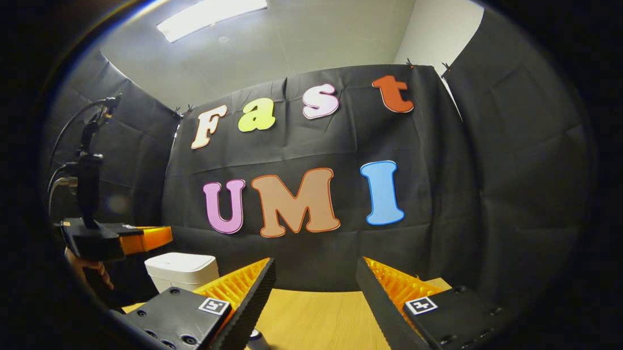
Question: I'd like the distance from the camera to pixel 303,55.
(a) 162.5 centimeters (b) 91.8 centimeters (c) 287.9 centimeters
Answer: (a)

Question: Say which is more distant from the camera: pixel 316,276 or pixel 167,102.
(a) pixel 167,102 (b) pixel 316,276
Answer: (a)

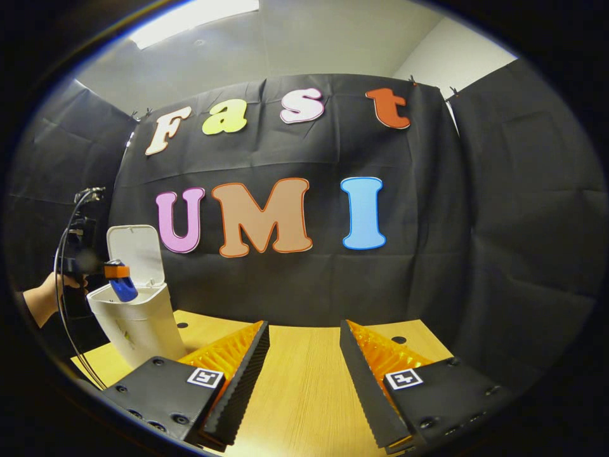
Question: I'd like the distance from the camera to the tabletop at pixel 295,393.
(a) 76.7 centimeters (b) 35.1 centimeters
Answer: (b)

Question: Say which is more distant from the camera: pixel 279,393 or pixel 235,273.
(a) pixel 235,273 (b) pixel 279,393
Answer: (a)

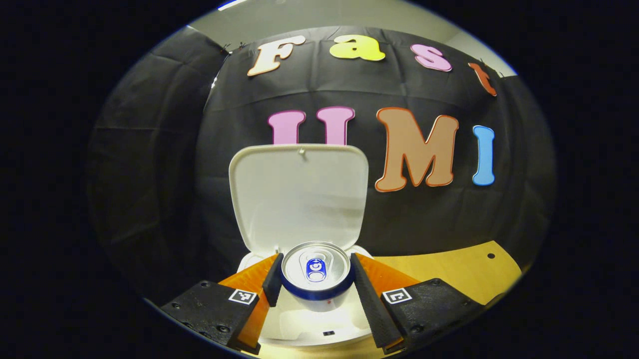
Question: I'd like the distance from the camera to the lid at pixel 299,196.
(a) 20.3 centimeters (b) 9.4 centimeters
Answer: (a)

Question: Say which is more distant from the camera: the can at pixel 315,271 or pixel 200,111.
(a) pixel 200,111 (b) the can at pixel 315,271
Answer: (a)

